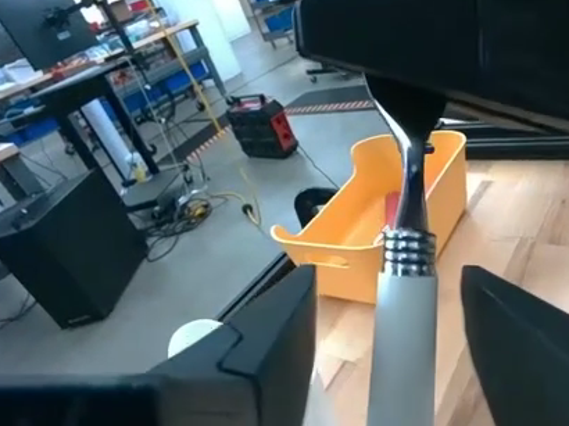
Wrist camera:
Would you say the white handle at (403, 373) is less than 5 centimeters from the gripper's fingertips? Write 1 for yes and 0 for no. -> 1
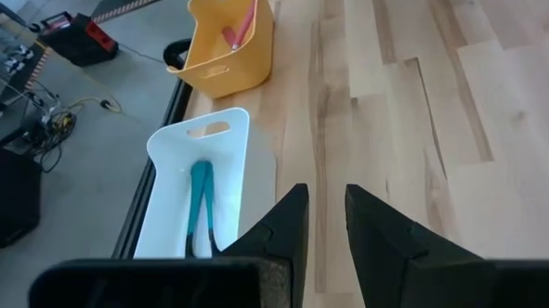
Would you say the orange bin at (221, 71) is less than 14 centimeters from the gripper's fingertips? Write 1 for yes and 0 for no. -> 0
